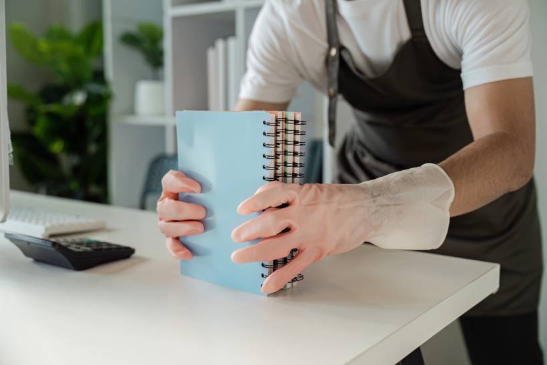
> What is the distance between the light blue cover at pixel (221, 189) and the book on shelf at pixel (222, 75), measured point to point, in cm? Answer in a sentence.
I'd say 147.2 centimeters.
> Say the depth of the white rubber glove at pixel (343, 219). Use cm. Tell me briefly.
Close to 104.2 centimeters.
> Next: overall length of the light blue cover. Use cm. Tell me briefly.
Best guess, 21.0 centimeters.
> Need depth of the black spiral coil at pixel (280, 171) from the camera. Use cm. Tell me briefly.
Roughly 102.8 centimeters from the viewpoint.
